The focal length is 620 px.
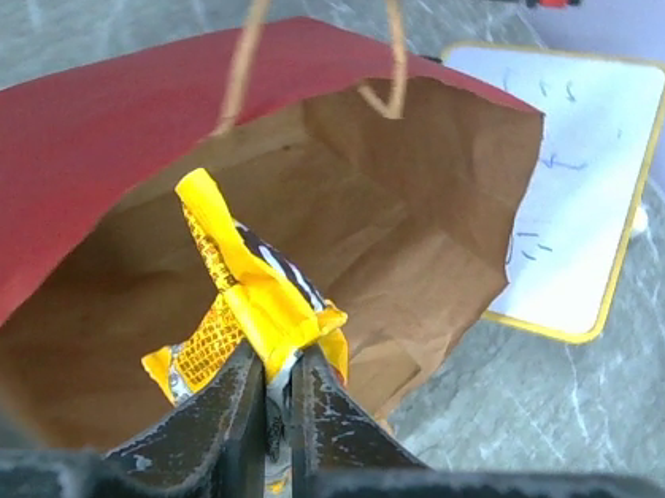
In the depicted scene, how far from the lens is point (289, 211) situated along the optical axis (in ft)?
1.771

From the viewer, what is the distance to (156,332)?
432 mm

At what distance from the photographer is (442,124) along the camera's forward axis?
38.3 cm

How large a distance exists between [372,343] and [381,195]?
151 millimetres

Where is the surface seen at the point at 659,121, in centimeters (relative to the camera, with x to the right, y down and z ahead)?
(27.6, -10.8, 53.6)

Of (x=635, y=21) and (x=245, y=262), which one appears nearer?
(x=245, y=262)

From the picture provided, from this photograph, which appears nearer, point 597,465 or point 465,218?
point 465,218

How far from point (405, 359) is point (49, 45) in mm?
405

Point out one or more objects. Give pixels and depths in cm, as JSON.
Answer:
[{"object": "paper bag", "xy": [42, 175], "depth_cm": 25.9}, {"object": "yellow packet", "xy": [234, 292], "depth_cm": 14.7}]

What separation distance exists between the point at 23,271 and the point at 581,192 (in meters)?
0.430

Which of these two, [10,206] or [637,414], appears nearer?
[10,206]

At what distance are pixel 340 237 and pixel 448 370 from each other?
0.151 meters

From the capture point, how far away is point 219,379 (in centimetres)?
10.9

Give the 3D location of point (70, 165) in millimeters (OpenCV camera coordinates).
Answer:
(-110, -35, 258)

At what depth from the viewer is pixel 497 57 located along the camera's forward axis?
62.2cm

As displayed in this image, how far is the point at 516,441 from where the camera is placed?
21.04 inches

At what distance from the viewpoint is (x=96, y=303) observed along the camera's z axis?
428mm

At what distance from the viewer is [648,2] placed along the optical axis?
675 mm
